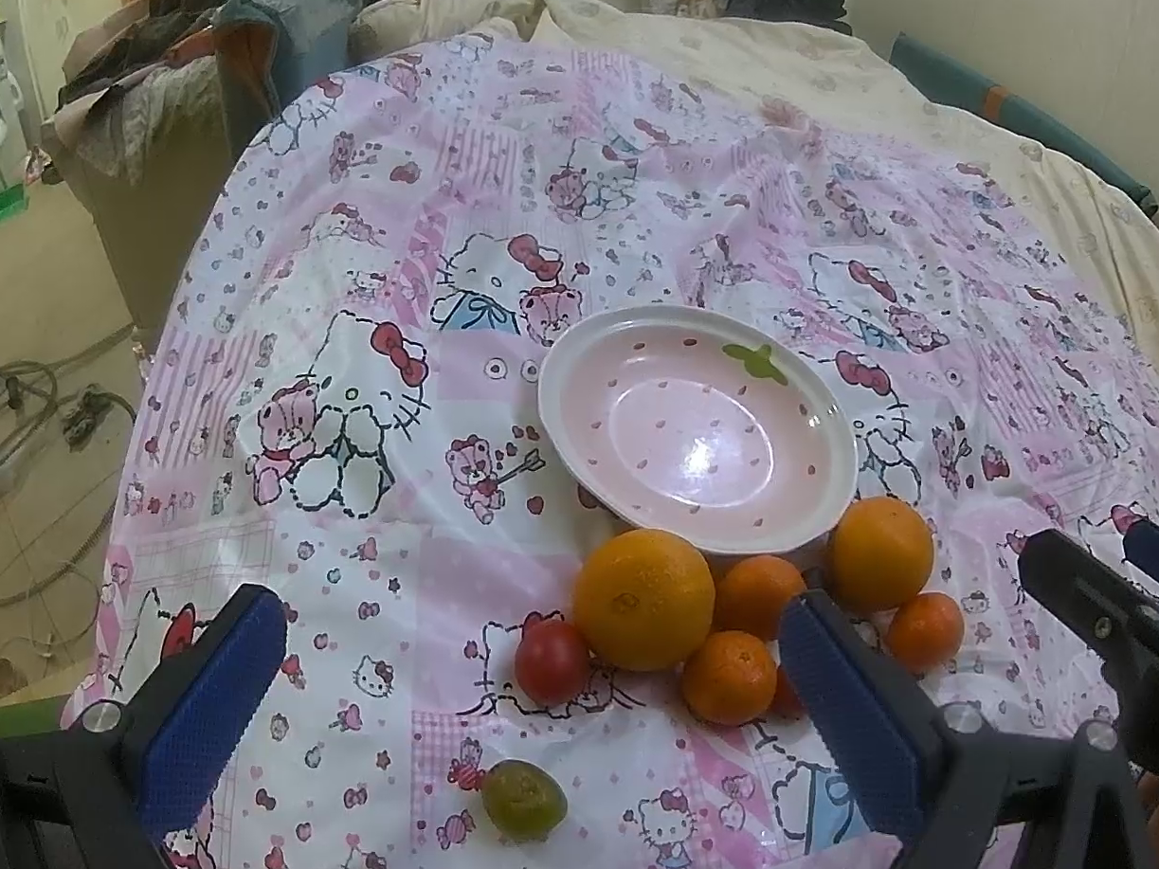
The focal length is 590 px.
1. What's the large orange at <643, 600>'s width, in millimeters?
63mm
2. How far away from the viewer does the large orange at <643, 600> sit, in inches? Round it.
9in
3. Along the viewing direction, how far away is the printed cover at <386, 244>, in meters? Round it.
0.42m
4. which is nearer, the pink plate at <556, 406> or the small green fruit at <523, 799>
The small green fruit
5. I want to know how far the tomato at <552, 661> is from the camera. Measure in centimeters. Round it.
22cm
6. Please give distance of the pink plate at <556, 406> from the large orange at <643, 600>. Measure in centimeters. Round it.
13cm
